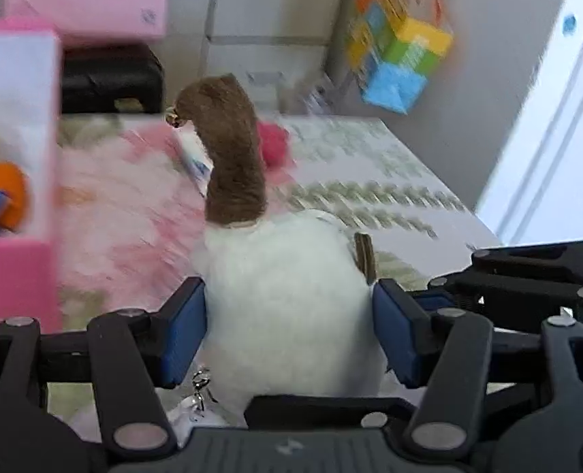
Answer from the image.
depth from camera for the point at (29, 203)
about 0.342 meters
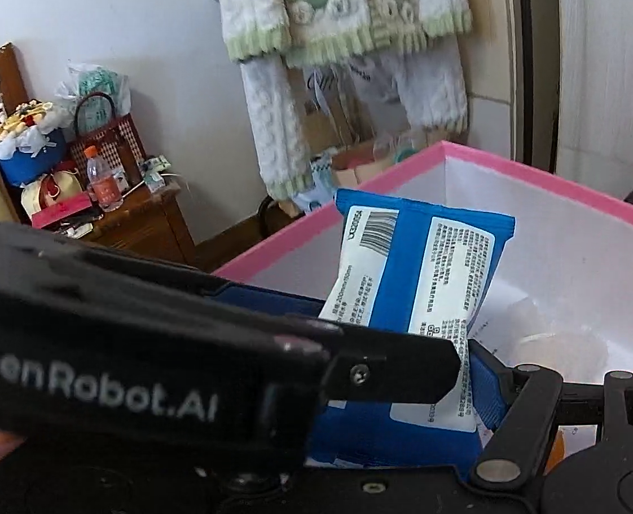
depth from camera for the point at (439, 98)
about 1.017 meters
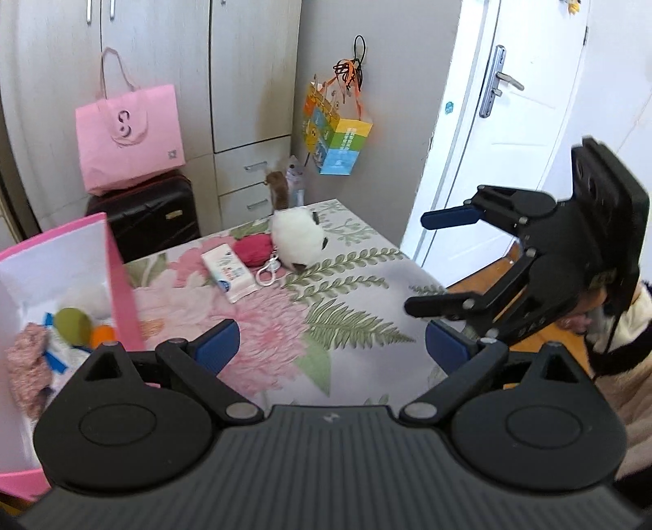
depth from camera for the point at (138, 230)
about 0.739 meters
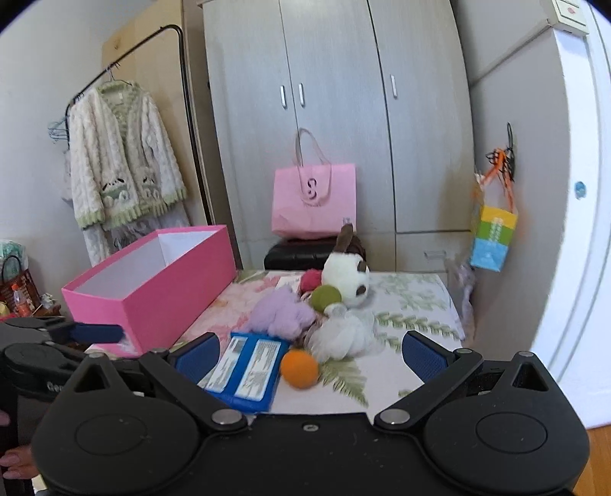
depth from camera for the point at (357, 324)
about 0.319 meters
